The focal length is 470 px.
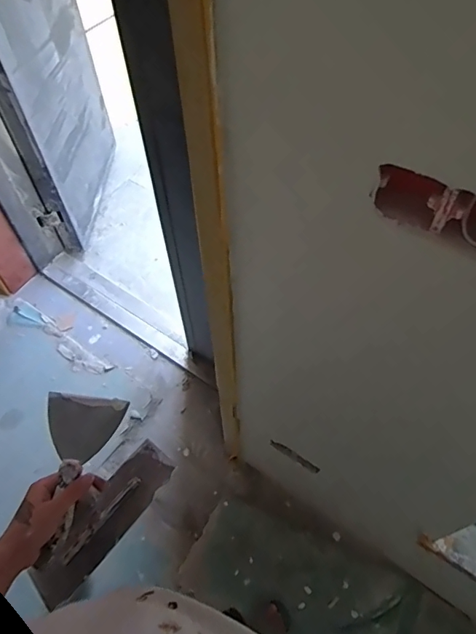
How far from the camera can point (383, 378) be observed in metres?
1.511

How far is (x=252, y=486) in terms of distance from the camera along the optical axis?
161.0 cm

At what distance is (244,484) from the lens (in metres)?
1.617

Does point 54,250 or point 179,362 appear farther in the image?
point 54,250

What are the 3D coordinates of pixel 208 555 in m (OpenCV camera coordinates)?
(-0.096, 0.780, 1.523)

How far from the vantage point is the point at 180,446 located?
5.580ft

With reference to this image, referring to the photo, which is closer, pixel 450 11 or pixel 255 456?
pixel 450 11

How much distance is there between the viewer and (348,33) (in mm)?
567

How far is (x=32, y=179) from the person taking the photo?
6.161ft

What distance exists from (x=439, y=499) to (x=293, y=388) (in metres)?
0.552

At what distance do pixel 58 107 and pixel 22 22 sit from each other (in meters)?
0.354

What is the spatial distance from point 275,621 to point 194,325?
965 mm

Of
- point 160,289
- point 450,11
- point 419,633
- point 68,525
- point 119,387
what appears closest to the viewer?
point 450,11

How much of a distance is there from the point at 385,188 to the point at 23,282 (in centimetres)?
196.9

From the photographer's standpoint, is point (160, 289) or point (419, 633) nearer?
point (419, 633)

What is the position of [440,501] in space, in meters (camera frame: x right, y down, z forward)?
(0.588, 0.535, 1.355)

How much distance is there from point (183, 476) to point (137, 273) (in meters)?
0.994

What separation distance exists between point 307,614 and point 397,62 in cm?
148.0

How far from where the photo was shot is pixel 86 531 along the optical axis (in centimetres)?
68.6

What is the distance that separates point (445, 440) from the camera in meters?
1.373

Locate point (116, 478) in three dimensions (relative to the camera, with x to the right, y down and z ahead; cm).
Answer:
(-18.9, 25.1, 72.8)

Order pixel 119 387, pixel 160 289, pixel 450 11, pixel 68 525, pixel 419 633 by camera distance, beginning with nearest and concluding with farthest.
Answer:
pixel 450 11, pixel 68 525, pixel 419 633, pixel 119 387, pixel 160 289

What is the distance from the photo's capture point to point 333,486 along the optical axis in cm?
153.4
